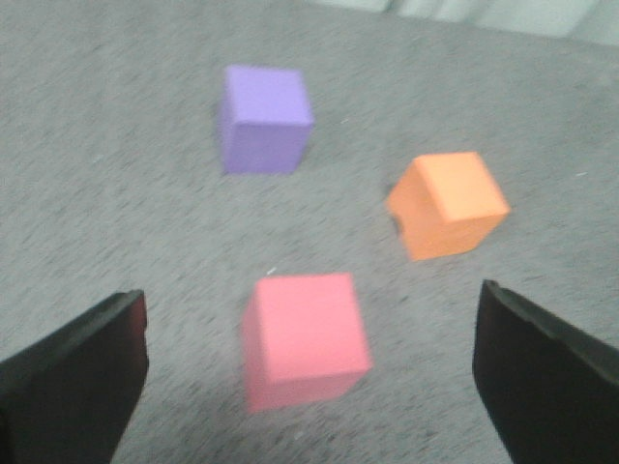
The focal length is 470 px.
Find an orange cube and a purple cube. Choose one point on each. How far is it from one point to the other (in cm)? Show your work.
Orange cube: at (446, 203), depth ≈ 35.8 cm
Purple cube: at (265, 111), depth ≈ 36.1 cm
Offset across the image ≈ 15.3 cm
Depth offset = 36.1 − 35.8 = 0.3 cm
Total distance = √(offset across the image² + depth offset²) = √(15.3² + 0.3²) = 15.3 cm
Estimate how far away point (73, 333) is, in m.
0.079
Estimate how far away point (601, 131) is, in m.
0.587
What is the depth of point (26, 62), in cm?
40.6
